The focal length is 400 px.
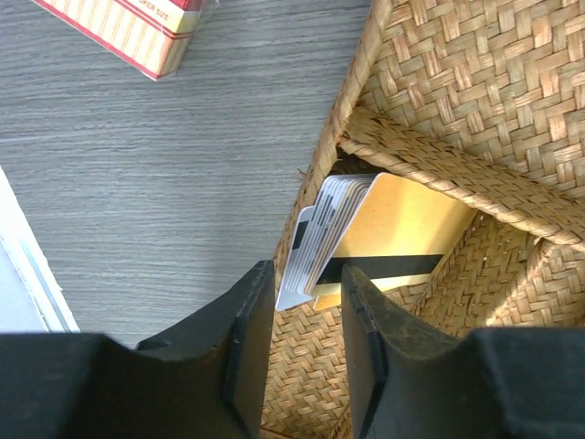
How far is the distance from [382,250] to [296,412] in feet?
0.58

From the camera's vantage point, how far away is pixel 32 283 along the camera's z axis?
1.028 feet

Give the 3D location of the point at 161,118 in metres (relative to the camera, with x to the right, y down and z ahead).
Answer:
(-0.066, -0.051, 0.202)

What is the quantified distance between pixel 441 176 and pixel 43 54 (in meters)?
0.20

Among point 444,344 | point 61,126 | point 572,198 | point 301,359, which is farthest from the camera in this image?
point 301,359

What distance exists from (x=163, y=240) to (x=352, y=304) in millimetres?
165

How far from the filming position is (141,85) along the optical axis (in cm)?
19.6

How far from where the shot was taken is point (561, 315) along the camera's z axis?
0.19 meters

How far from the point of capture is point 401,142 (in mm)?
141

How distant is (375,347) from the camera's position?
68 millimetres

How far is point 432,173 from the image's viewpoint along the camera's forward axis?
0.423 feet

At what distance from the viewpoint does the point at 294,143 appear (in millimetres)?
195

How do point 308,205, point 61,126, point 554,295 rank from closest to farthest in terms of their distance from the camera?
point 308,205
point 554,295
point 61,126

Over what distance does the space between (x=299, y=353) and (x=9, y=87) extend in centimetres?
21.8

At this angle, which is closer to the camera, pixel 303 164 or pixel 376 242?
pixel 376 242

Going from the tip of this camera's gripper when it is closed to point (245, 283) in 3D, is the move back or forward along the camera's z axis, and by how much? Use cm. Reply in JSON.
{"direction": "back", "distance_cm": 3.2}

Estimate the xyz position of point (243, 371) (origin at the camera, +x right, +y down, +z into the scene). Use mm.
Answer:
(-10, 30, 78)

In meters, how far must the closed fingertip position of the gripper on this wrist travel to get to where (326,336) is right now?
0.11

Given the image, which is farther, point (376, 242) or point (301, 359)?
point (301, 359)

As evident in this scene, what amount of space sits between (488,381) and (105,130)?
221 mm

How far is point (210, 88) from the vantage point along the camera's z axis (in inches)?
7.49

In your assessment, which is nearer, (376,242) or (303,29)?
(376,242)

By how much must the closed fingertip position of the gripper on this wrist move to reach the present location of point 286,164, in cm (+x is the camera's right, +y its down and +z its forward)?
(-0.7, -4.7, 5.2)

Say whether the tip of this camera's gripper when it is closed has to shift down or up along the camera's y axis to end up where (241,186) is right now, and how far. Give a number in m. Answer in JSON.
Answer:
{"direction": "up", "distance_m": 0.036}

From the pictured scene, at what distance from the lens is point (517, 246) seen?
156mm

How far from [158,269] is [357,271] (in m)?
0.16

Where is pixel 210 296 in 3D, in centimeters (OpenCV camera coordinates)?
(-5.2, 4.9, 25.4)
